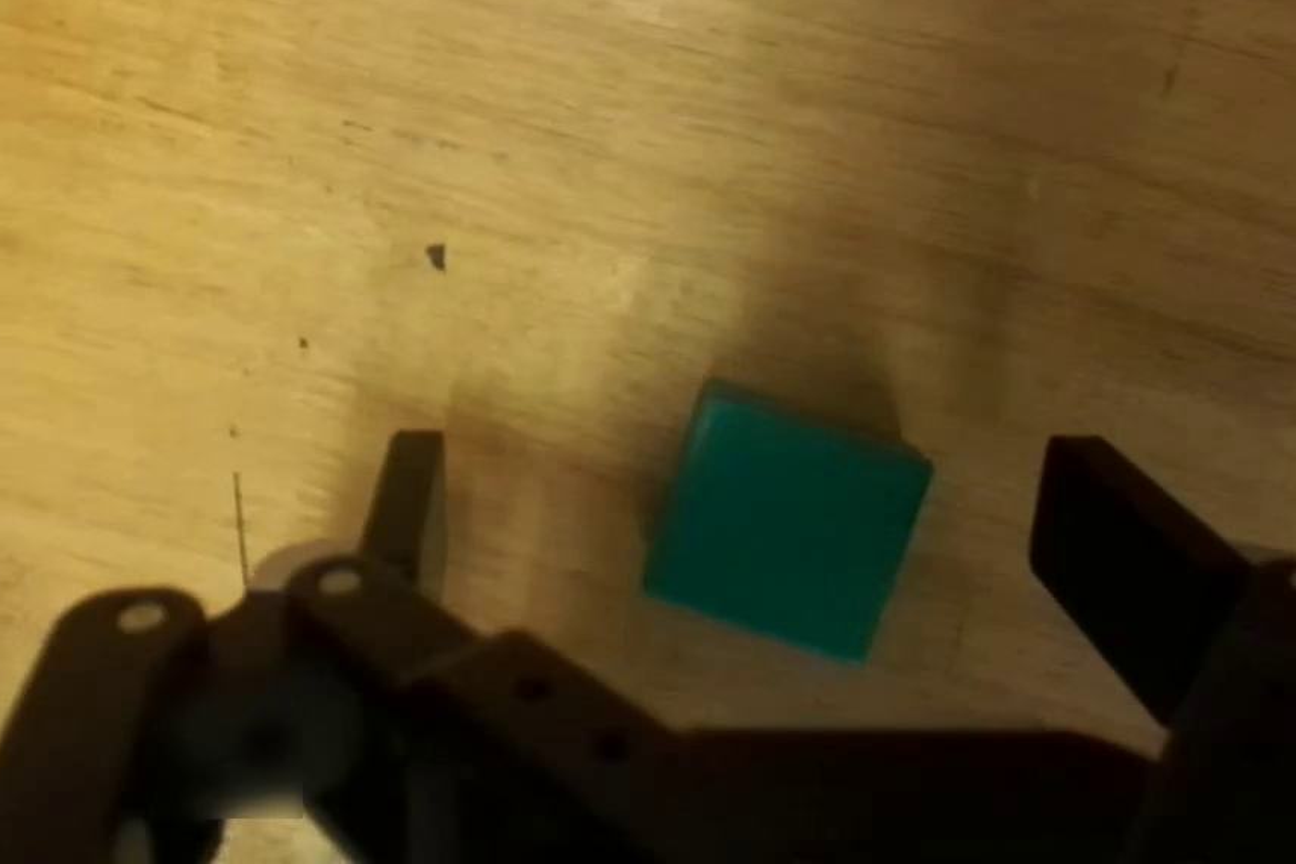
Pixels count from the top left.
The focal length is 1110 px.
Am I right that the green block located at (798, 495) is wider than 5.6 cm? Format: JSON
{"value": false}

